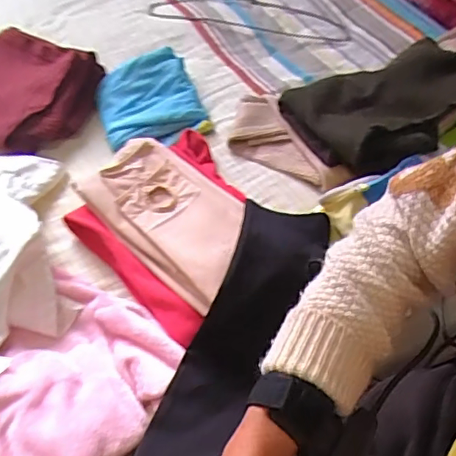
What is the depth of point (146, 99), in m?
0.795
